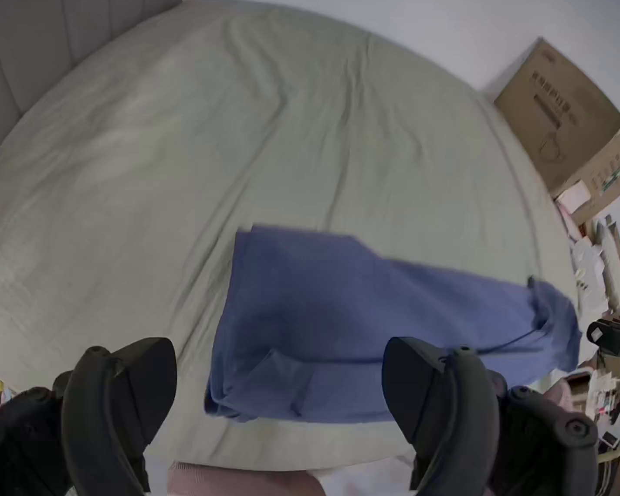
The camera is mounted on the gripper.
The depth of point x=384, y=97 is 42 centimeters.
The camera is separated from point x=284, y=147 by 27 centimeters.
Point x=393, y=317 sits 22 centimeters from the camera.
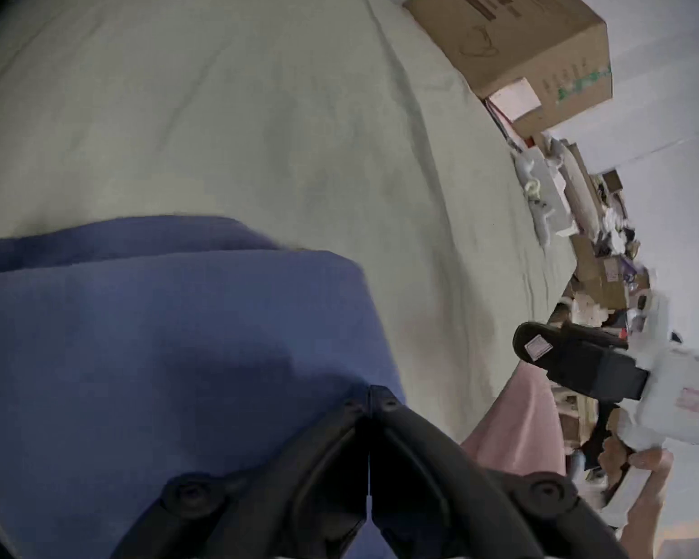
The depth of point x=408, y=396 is 15 centimeters.
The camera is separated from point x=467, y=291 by 21 centimeters.
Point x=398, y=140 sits 22 centimeters from the camera.
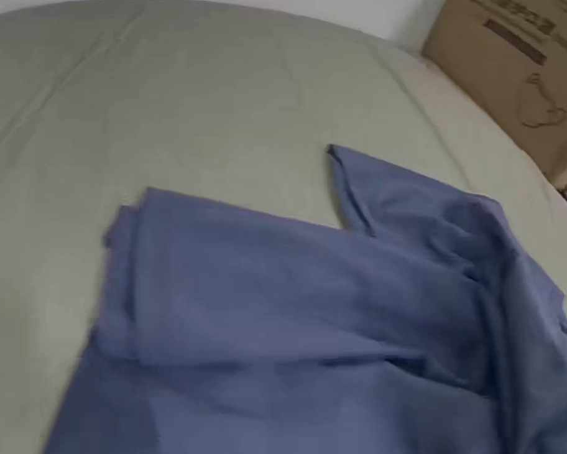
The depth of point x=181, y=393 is 15 centimeters.
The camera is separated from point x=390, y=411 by 18 centimeters.
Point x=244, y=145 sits 31 centimeters from the camera.
